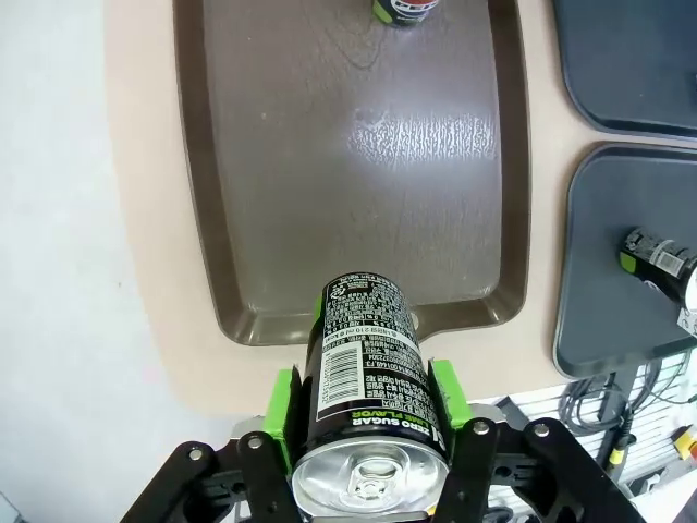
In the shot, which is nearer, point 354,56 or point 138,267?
point 354,56

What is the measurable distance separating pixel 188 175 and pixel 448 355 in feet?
0.995

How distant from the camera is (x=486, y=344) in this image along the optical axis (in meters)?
0.391

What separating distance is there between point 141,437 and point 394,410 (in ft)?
5.119

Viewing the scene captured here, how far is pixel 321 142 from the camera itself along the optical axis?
319 mm

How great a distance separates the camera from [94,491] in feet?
4.997

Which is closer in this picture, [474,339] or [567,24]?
[567,24]

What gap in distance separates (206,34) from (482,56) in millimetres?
238

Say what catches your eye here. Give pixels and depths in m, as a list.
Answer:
- black Pepsi can [366, 376]: 0.127 m

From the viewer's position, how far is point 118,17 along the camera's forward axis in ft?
0.901

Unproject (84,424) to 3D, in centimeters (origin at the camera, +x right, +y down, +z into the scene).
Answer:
(-109.0, 64.9, 128.2)

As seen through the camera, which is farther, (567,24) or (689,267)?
(567,24)

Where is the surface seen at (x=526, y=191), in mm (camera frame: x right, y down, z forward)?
(153, -65, 312)

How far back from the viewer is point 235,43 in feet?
0.945

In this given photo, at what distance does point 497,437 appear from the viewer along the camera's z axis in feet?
0.326

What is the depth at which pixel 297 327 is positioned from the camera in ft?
1.209

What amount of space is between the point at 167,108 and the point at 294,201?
0.146 meters

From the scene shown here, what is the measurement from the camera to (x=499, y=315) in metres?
0.358
